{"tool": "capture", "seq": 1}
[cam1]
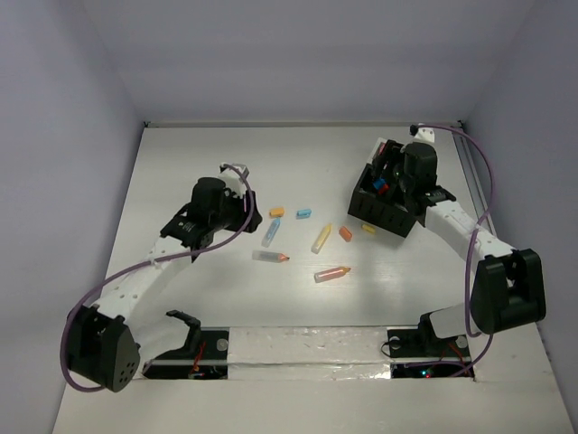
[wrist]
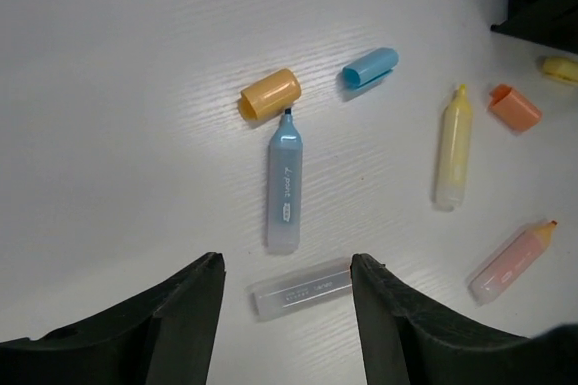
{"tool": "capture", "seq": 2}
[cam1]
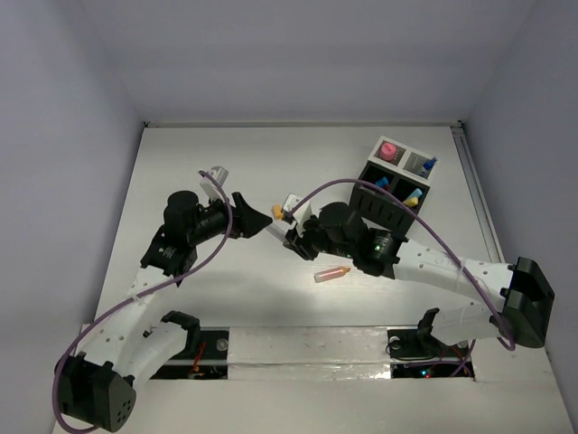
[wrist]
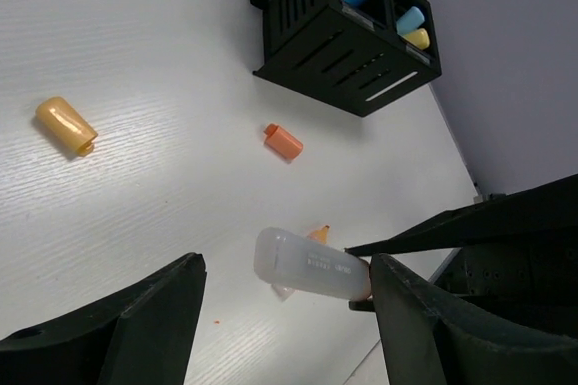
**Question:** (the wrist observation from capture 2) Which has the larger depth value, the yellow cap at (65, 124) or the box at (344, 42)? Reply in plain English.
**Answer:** The more distant is the box.

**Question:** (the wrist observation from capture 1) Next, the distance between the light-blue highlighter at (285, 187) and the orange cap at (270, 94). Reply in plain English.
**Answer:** About 6.6 cm, straight-line.

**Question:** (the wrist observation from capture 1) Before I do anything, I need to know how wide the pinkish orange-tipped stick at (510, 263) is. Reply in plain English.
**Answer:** 2.4 cm, roughly.

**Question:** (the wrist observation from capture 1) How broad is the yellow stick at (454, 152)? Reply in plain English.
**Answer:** It measures about 2.5 cm.

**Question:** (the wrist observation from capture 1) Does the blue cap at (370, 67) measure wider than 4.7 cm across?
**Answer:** no

